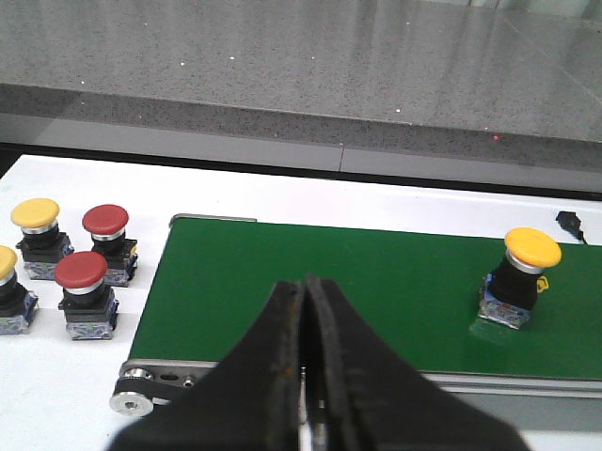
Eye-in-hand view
Question: From where the camera is, is the spot at pixel (474, 344) the more distant one compared to the white bench located at (76, 197)? Return a boolean.
Answer: false

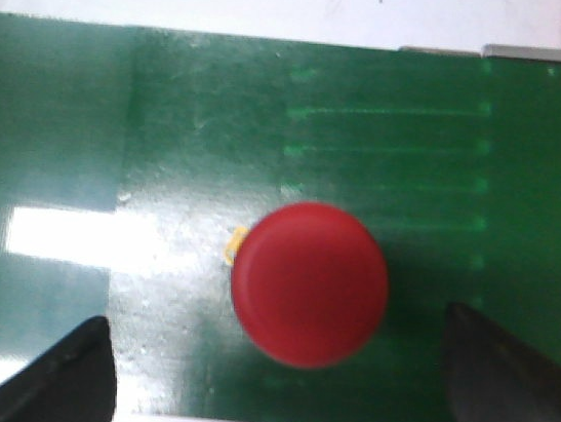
Question: From where the camera is, is the spot at pixel (98, 187) the more distant one compared to the red button located at (309, 283)? Return a boolean.
Answer: true

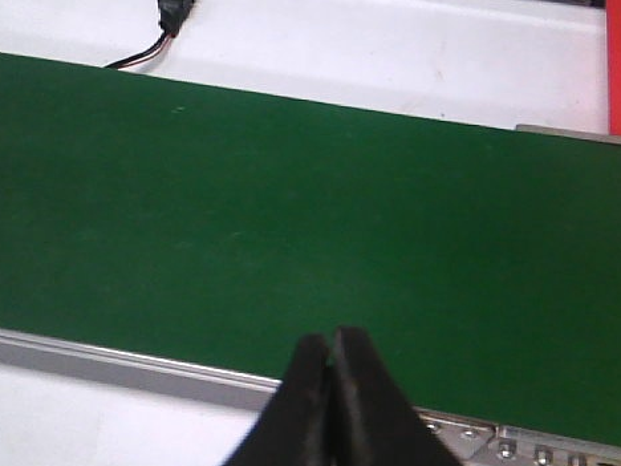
Question: From where the camera is, is the spot at pixel (337, 300) the more distant one compared to the spot at pixel (401, 440)? Return a boolean.
Answer: true

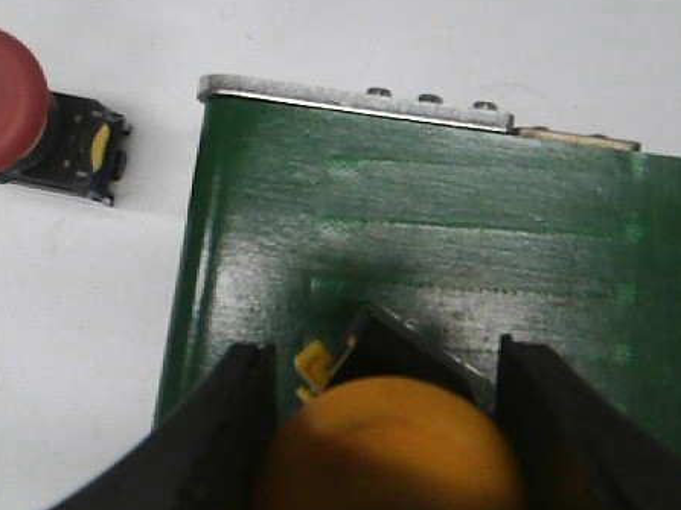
Question: From where the camera is, is the spot at pixel (125, 449) the more distant one compared to the bright metal strip located at (352, 102)? Return a boolean.
Answer: true

